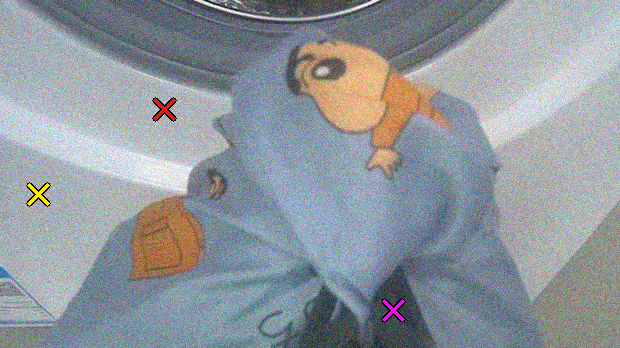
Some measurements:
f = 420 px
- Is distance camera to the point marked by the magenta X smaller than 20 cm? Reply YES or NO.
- YES
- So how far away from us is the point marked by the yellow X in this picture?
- Approximately 31.0 cm
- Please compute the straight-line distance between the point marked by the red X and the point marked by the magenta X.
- Approximately 24.1 cm
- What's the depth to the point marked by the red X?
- Approximately 28.6 cm
